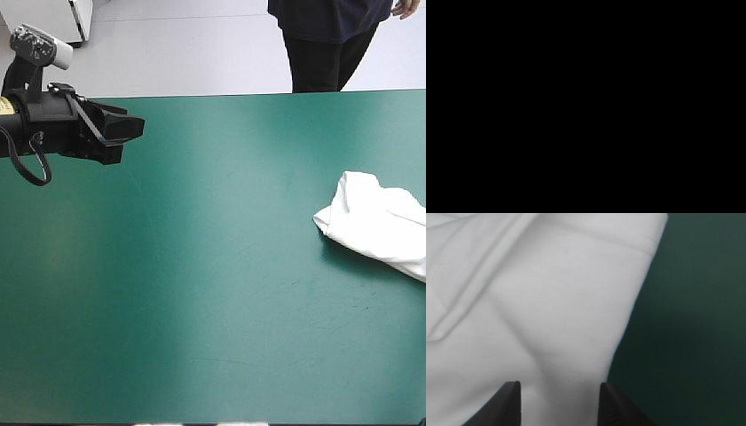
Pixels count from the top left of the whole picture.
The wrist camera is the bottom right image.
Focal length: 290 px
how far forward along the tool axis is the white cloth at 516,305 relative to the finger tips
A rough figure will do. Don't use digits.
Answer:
Two inches
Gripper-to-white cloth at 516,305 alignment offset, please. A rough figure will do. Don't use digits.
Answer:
One inch to the left / one inch up
